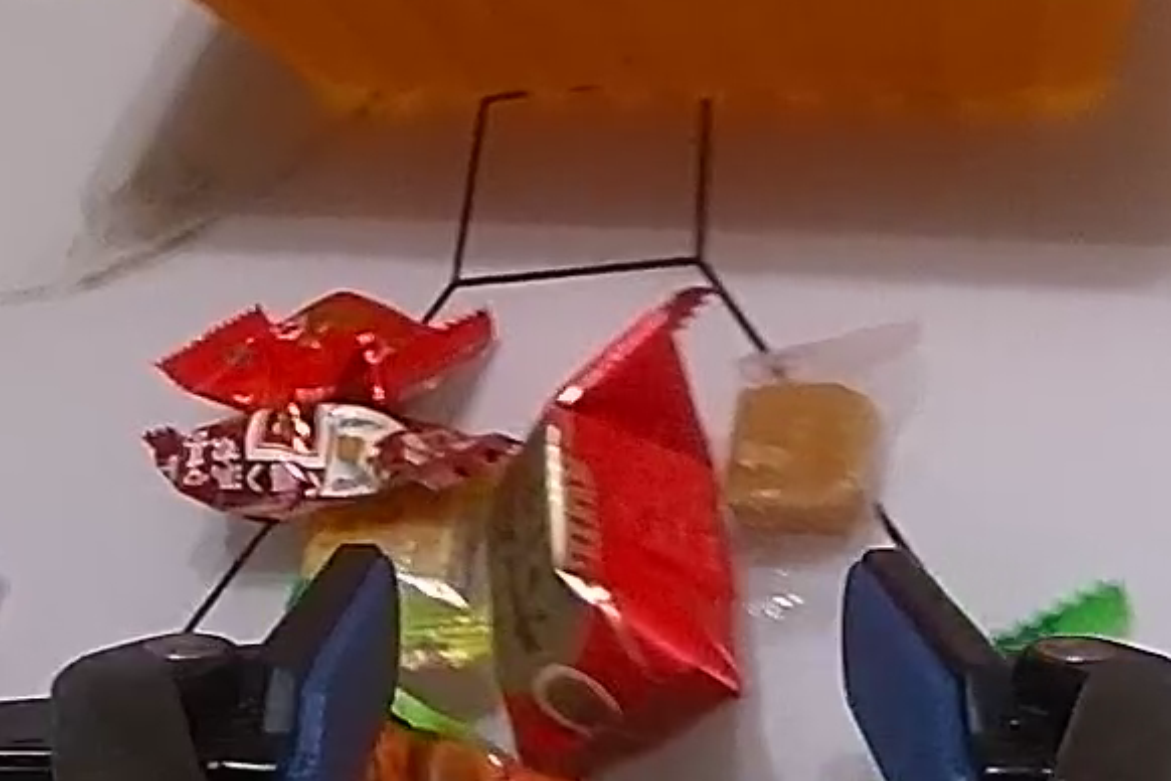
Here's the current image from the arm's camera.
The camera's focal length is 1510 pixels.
Input: Would a right-to-left scan of this photo reach the red sachet at (x=622, y=542) before the caramel cube at (x=803, y=451)?
Output: No.
Input: Someone sharing the camera's viewpoint is told to glance toward the caramel cube at (x=803, y=451). With 12 o'clock straight ahead, should they glance nearer 3 o'clock or 9 o'clock?
Output: 3 o'clock.
